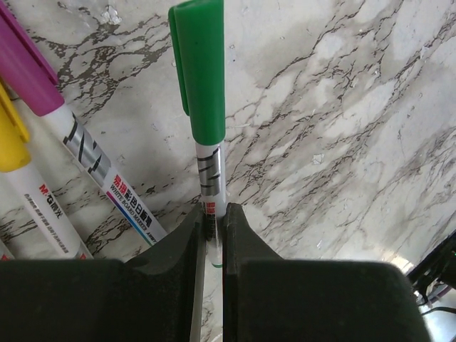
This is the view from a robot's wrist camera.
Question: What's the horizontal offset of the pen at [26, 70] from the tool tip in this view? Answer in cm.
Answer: 5.9 centimeters to the left.

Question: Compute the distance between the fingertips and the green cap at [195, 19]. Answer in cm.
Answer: The fingertips are 10.2 centimeters from the green cap at [195, 19].

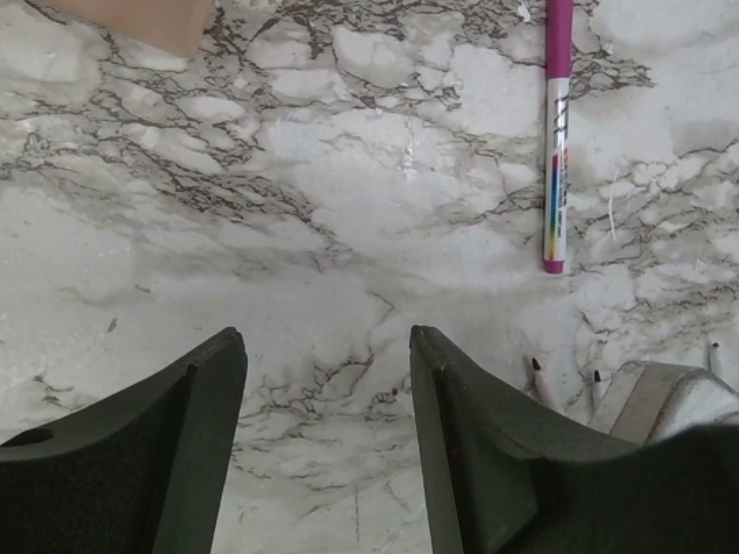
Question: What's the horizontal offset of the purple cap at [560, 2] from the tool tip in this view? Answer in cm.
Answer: 10.9 centimeters to the right.

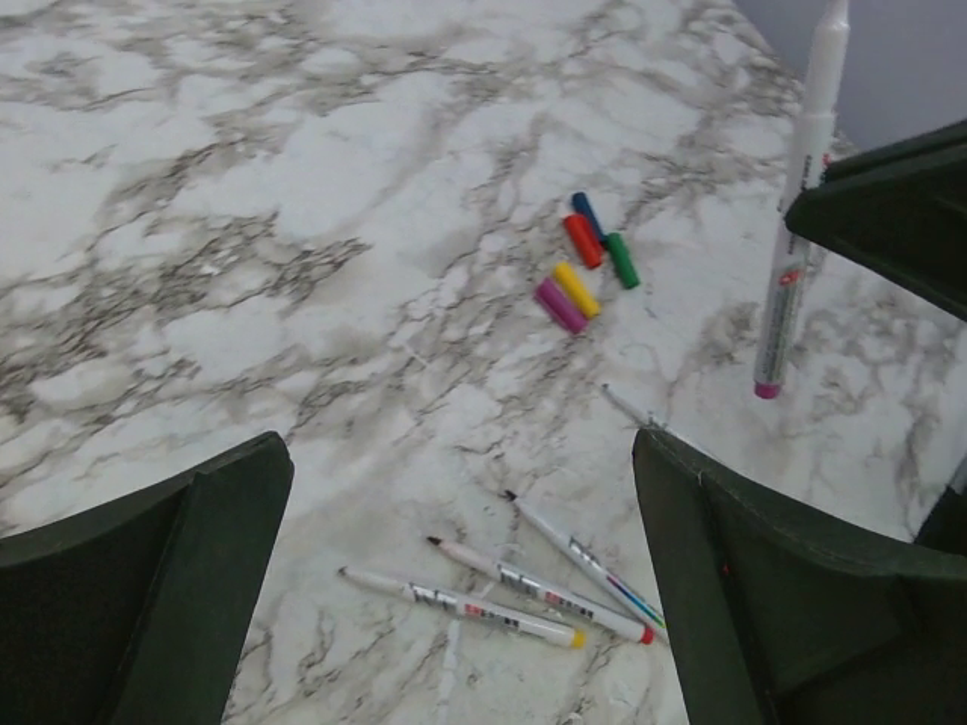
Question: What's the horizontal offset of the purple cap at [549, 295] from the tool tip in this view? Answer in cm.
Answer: 4.8 centimeters to the right.

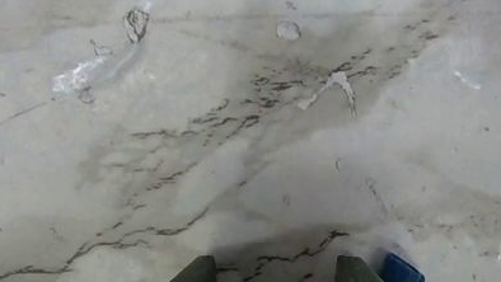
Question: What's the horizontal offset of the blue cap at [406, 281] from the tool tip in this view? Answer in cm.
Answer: 3.8 centimeters to the right.

